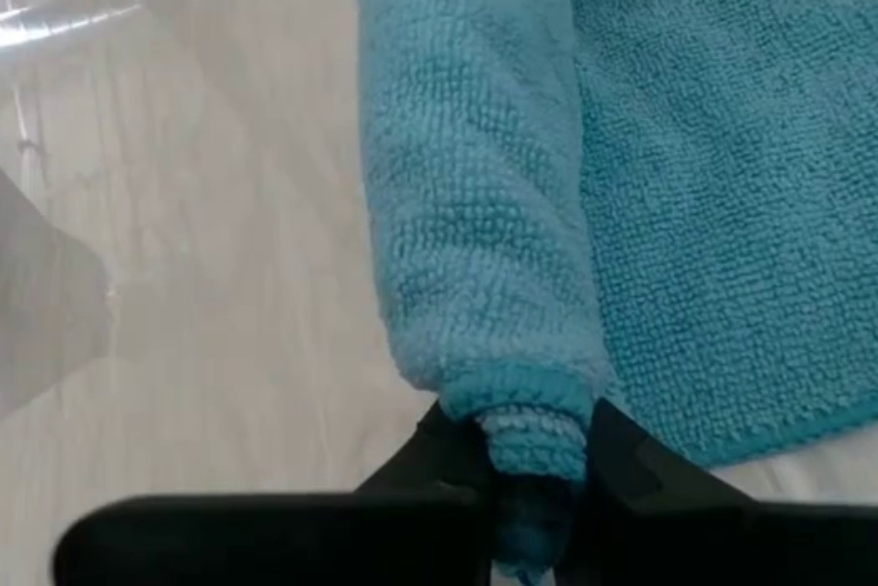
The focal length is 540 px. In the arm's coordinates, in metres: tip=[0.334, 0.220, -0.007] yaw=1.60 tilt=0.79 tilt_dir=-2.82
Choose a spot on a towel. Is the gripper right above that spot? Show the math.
Towel: at (484, 236)
Where the gripper would land: (523, 379)
Offset right in the image: about 0.000 m
Offset up in the image: about 0.018 m
Image right, in the arm's axes = (cos(yaw), sin(yaw)) = (cos(1.60), sin(1.60)) = (-0.029, 1.000)
Image up, in the arm's axes = (-sin(yaw), cos(yaw)) = (-1.000, -0.029)
Move = offset right * image right + offset up * image up = 0.000 * (-0.029, 1.000) + 0.018 * (-1.000, -0.029) = (-0.018, -0.001) m
New position = tip + move = (0.334, 0.220) + (-0.018, -0.001) = (0.316, 0.219) m
Distance to move = sqrt((-0.018)^2 + (-0.001)^2) = 0.018 m
Lined up (within 0.02 m)? 0.018 < 0.02, so yes
